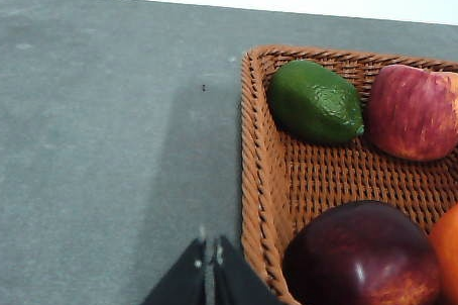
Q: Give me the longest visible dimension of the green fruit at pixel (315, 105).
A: 0.081 m.
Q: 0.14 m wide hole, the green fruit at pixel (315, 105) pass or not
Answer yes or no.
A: Yes.
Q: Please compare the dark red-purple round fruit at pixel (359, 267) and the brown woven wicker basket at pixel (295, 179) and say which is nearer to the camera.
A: The dark red-purple round fruit.
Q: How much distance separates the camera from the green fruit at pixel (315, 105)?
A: 0.346 m.
